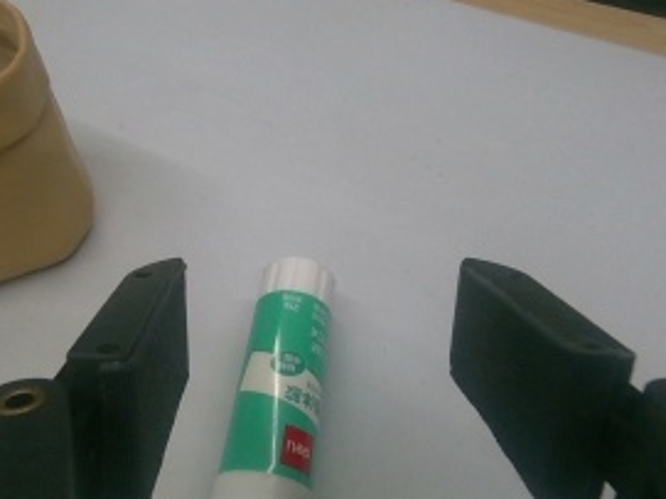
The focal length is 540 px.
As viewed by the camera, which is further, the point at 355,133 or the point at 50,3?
the point at 50,3

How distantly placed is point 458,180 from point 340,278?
0.078 metres

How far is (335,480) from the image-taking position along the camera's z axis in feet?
0.502

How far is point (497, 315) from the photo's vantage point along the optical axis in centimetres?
8.0

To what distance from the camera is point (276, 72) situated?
0.956ft

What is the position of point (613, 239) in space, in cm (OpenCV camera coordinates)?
(11.0, -0.4, 22.7)

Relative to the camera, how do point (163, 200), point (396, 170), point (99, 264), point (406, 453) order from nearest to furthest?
point (406, 453), point (99, 264), point (163, 200), point (396, 170)

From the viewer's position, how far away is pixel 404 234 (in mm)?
220

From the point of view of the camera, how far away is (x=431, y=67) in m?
0.303

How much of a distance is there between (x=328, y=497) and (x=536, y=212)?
0.483ft

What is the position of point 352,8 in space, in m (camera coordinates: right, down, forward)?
(0.011, -0.151, 0.343)

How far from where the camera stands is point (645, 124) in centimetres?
28.1

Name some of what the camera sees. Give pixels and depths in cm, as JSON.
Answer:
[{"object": "green glue stick", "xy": [278, 394], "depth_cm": 14.2}]

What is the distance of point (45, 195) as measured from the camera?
6.64 inches

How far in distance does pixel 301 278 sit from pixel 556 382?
10.8 cm

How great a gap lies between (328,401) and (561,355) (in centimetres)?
11.1

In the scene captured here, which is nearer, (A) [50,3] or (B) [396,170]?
(B) [396,170]

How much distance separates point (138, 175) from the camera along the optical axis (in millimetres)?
229
